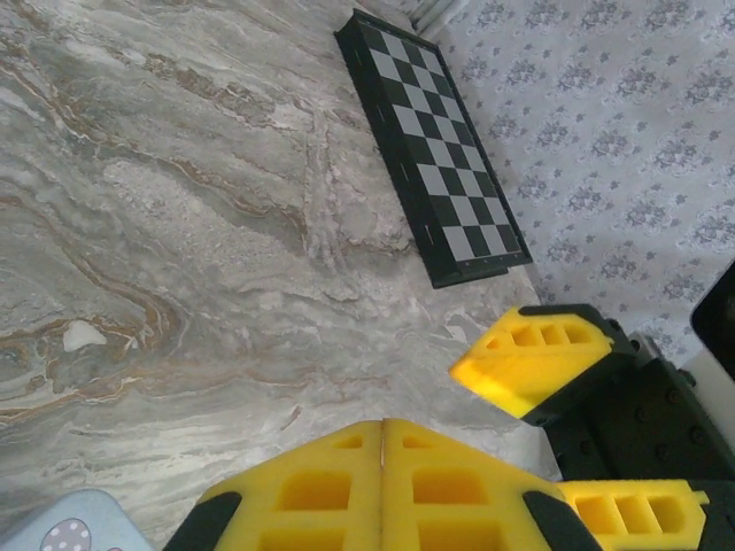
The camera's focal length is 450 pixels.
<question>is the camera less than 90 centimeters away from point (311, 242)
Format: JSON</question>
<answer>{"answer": true}</answer>
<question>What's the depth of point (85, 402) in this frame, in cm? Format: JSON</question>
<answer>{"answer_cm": 25.2}</answer>
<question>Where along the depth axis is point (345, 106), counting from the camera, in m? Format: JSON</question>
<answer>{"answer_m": 0.531}</answer>
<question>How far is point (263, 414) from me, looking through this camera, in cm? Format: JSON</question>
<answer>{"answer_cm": 32.0}</answer>
